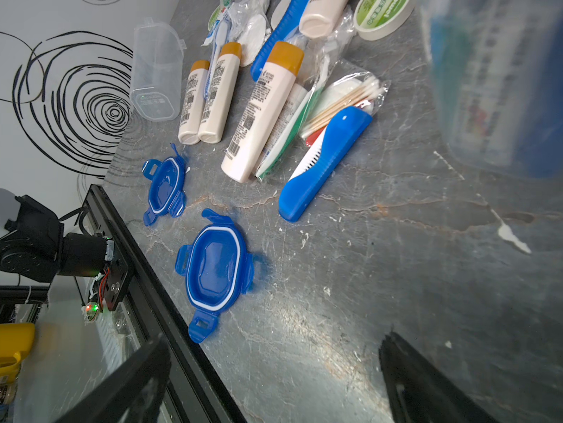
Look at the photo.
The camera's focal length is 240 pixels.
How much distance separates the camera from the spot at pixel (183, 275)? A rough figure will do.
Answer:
Depth: 0.26 m.
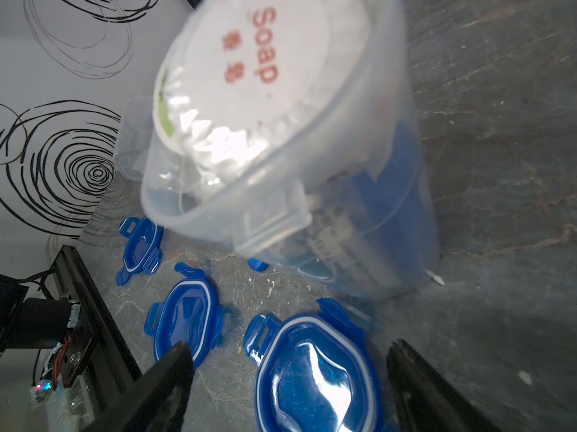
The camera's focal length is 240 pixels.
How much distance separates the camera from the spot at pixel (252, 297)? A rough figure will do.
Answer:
Depth: 0.21 m.
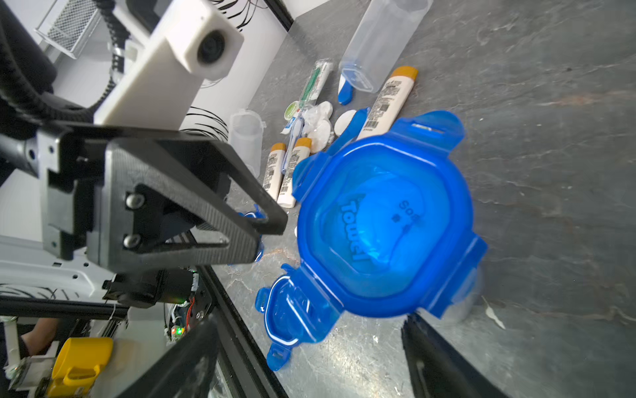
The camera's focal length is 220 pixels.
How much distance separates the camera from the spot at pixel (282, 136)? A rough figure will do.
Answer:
Depth: 0.49 m.
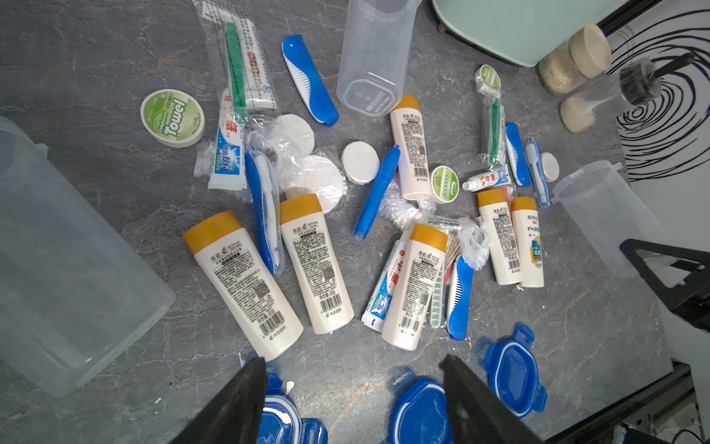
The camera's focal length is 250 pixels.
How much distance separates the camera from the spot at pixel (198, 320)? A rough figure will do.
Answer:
Depth: 0.20 m.
